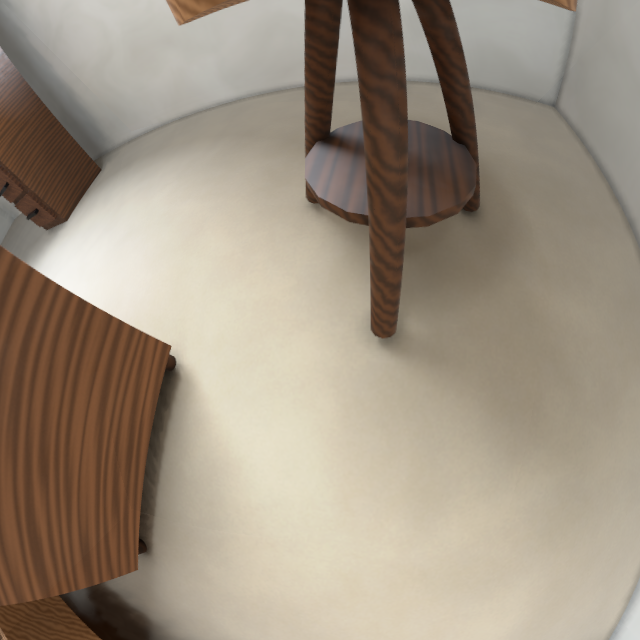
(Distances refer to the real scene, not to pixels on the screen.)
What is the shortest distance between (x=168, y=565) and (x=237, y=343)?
51.9cm

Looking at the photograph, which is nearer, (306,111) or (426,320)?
(306,111)

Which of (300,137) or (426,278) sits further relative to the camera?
(300,137)

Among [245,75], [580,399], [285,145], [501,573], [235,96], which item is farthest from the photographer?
[235,96]

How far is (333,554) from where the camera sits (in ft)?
1.11

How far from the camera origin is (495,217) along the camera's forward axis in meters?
0.50

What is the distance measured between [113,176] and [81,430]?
54.64 inches

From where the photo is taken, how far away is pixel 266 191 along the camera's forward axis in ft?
2.17

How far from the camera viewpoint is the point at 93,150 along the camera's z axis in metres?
1.26

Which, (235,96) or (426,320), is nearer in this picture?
(426,320)

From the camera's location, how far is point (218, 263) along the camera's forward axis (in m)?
0.60

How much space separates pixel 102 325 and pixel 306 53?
469 mm

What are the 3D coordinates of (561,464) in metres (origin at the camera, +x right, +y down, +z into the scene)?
(0.415, 0.248, 0.305)

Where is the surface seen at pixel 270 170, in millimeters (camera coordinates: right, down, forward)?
(-139, -419, 697)

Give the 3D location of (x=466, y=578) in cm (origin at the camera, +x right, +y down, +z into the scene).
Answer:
(24.1, 42.6, 27.1)

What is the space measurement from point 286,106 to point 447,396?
111.2cm

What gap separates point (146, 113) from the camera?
1049mm

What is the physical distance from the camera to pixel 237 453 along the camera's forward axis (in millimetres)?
434

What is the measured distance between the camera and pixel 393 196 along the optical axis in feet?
0.82

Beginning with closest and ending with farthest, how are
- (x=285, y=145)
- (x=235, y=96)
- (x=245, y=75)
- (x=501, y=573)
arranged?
(x=501, y=573) < (x=285, y=145) < (x=245, y=75) < (x=235, y=96)

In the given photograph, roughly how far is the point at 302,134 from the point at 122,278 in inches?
27.77

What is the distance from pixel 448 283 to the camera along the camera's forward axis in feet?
1.55

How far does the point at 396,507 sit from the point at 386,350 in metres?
0.26
